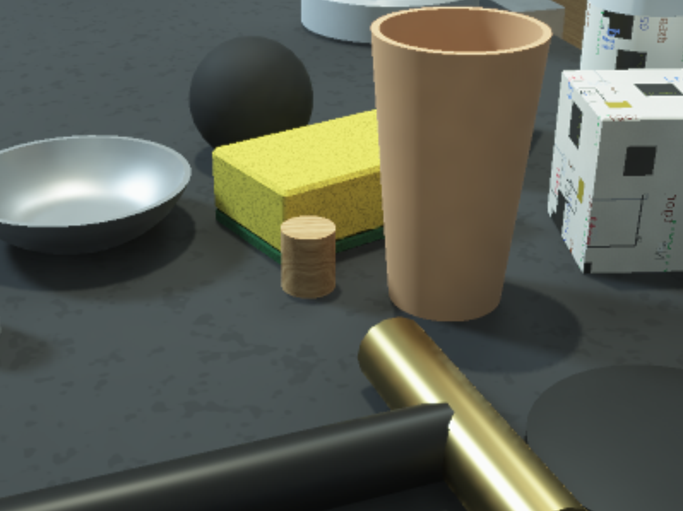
Operator: whats closer to the camera the cylinder @ (308, 257) or the spot at pixel (201, 113)
Robot: the cylinder @ (308, 257)
Operator: distance camera the bowl @ (72, 192)
Roughly is fine. Say it as you would aloud.
Robot: fifty-three centimetres
Operator: The hammer @ (195, 505) is how far from the camera? Roughly is fine. Say it as you would aloud.
Robot: thirty centimetres
Operator: Relative to the cup @ (454, 151), how far back does the spot at pixel (12, 238) sit? Roughly is fine. Say it as you would aloud.
Robot: six centimetres
Operator: In this picture, how far from the camera is the spot at pixel (557, 69)? Roughly is fine. Say it as you would aloud.
Robot: seventy-four centimetres
